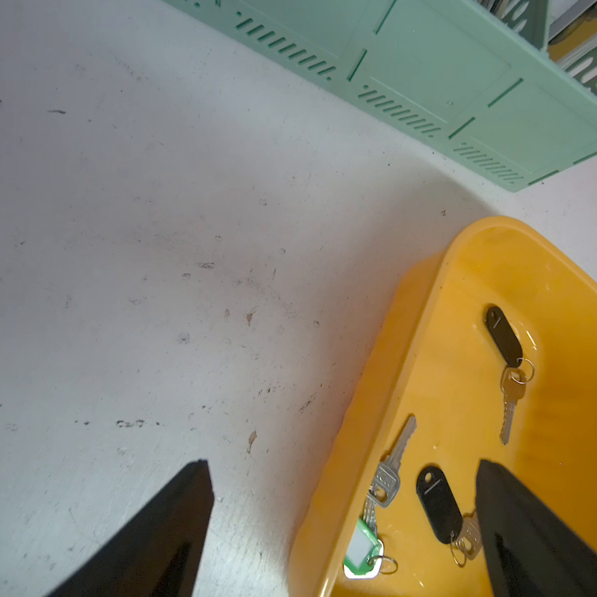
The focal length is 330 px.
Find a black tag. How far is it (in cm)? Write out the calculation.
Position in the image: (440, 506)
Endpoints: (424, 468), (455, 539)
Size in the image = √((455 - 424)² + (539 - 468)²) = 77 px
Actual size ≈ 5.0 cm
Depth = focal length · actual size / size in the image = 330 · 5.0 / 77 = 21.4 cm
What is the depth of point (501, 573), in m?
0.082
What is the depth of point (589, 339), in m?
0.230
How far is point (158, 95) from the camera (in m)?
0.182
